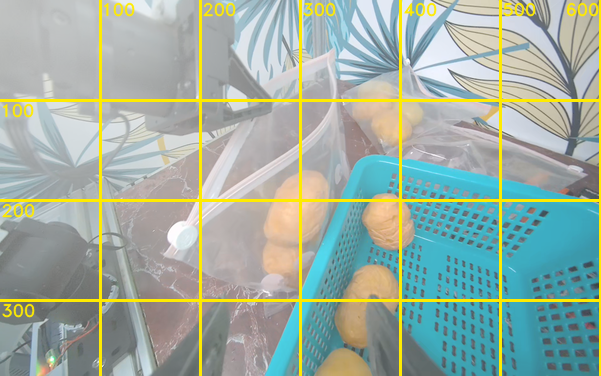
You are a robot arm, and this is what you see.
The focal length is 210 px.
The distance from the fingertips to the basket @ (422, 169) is 257 millimetres.
